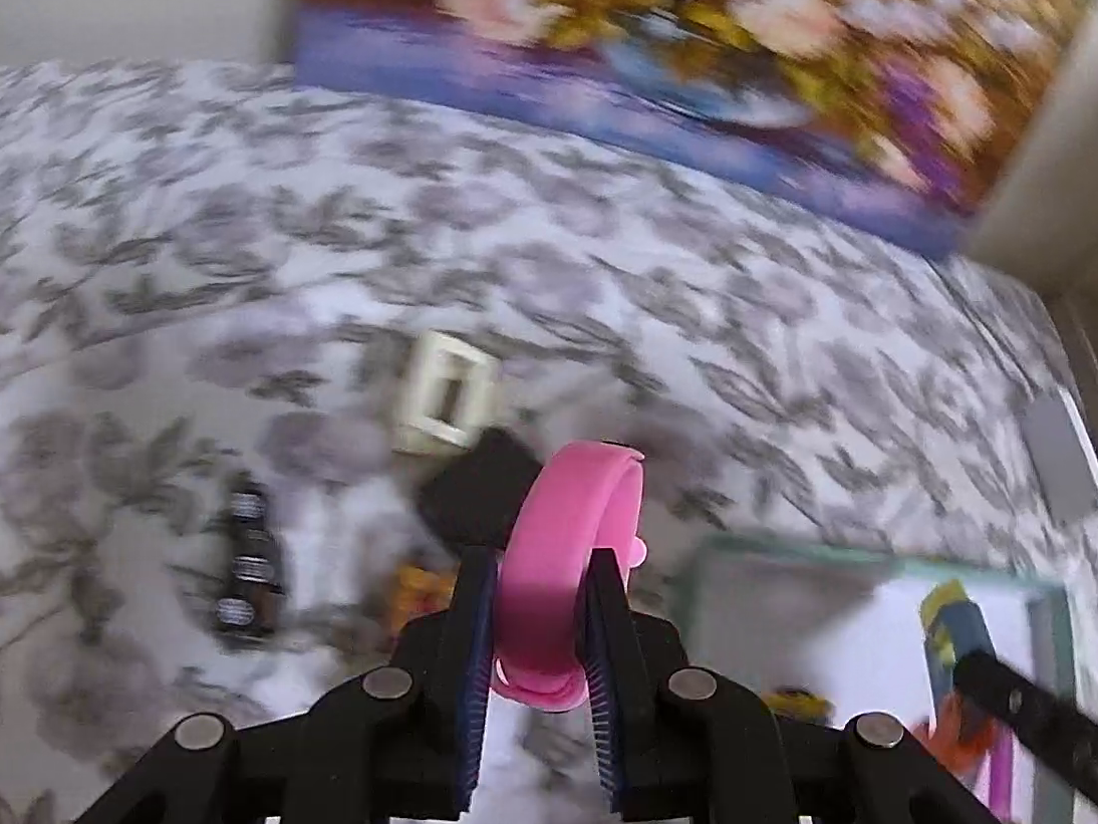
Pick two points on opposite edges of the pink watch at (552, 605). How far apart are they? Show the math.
Real size ≈ 5.9 cm
Endpoints: (512, 700), (620, 445)
Size in pixels = sqrt((620 - 512)^2 + (700 - 445)^2) = 277 px
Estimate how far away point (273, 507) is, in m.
0.255
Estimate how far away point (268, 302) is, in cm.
29.2
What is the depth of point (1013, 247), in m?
0.500
